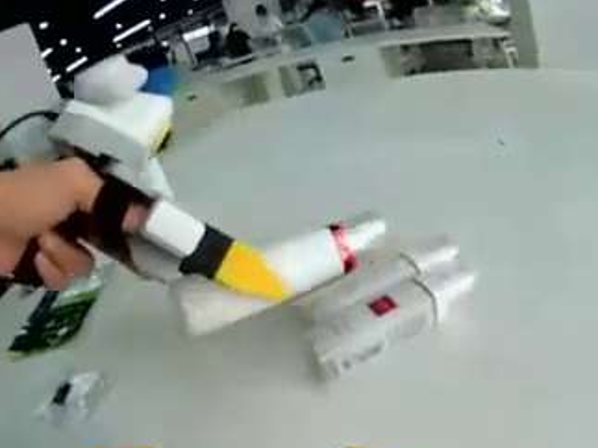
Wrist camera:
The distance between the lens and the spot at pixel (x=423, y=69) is 2.89 metres.
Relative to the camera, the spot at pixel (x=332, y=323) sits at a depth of 0.23 metres.
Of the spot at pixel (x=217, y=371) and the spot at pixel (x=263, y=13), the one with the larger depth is the spot at pixel (x=263, y=13).
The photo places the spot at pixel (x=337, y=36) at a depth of 3.89 metres.
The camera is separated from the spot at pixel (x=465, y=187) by 0.38 metres.
